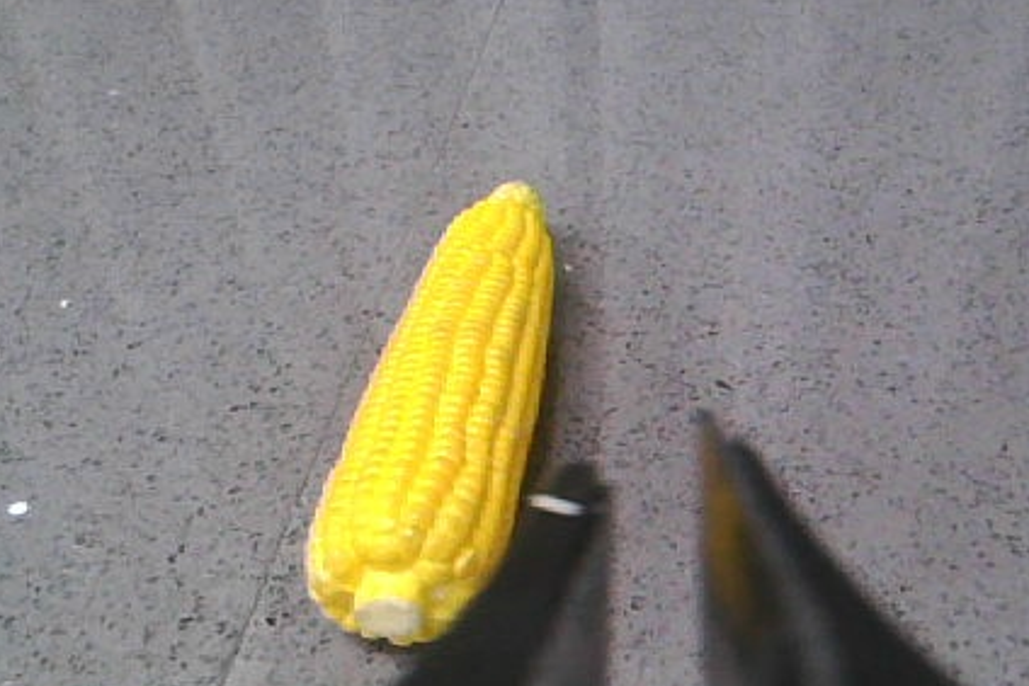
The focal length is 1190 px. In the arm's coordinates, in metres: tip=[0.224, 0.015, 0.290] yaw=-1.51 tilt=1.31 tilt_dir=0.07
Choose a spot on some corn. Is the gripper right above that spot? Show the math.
Corn: at (416, 512)
Spot straight below the gripper: below the image
Offset right in the image ≈ -0.062 m
Offset up in the image ≈ 0.119 m
Image right, in the arm's axes = (cos(yaw), sin(yaw)) = (cos(-1.51), sin(-1.51)) = (0.061, -0.998)
Image up, in the arm's axes = (-sin(yaw), cos(yaw)) = (0.998, 0.061)
Move = offset right × image right + offset up × image up = -0.062 × (0.061, -0.998) + 0.119 × (0.998, 0.061) = (0.115, 0.069) m
Target = tip + move = (0.224, 0.015) + (0.115, 0.069) = (0.339, 0.084) m
Distance to move = √(0.115² + 0.069²) = 0.134 m
Lined up (within 0.02 m)? 0.134 ≥ 0.02, so no
